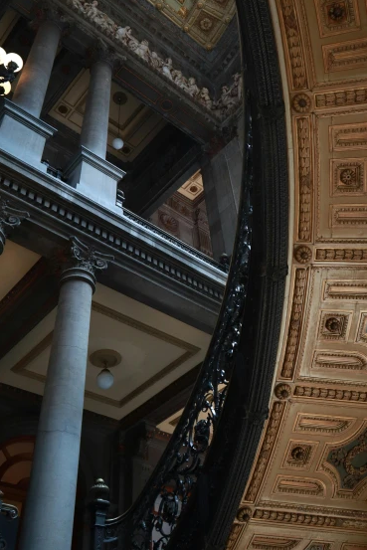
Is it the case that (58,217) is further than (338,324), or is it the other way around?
(58,217)

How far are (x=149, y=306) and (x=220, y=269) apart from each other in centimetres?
149

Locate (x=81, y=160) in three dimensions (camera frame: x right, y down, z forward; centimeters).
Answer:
(-152, -170, 947)

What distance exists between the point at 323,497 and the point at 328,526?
247 mm

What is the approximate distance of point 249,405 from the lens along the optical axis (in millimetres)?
4313

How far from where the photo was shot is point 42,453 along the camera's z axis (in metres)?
6.35

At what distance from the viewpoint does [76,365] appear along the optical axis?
6995 millimetres

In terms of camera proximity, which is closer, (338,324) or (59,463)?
(338,324)

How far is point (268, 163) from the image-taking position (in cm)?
402

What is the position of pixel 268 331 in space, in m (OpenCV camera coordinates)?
(0.56, 0.37, 4.25)

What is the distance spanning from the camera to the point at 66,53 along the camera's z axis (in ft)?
41.2

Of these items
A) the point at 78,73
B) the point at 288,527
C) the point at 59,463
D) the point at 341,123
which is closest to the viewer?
the point at 341,123

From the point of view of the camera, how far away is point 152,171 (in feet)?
46.6

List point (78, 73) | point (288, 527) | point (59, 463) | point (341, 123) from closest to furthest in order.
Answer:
point (341, 123) < point (288, 527) < point (59, 463) < point (78, 73)

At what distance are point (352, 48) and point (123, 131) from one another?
36.1 ft

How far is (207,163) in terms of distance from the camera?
42.4ft

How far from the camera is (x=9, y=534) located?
4.70 meters

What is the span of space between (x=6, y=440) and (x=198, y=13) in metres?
9.26

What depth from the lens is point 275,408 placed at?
4382 millimetres

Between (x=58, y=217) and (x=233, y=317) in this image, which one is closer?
(x=233, y=317)

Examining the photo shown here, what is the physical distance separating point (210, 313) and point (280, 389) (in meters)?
5.33

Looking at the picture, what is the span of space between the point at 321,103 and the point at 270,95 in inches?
12.7

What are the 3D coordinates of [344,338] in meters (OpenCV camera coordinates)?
(1.10, 0.43, 4.35)
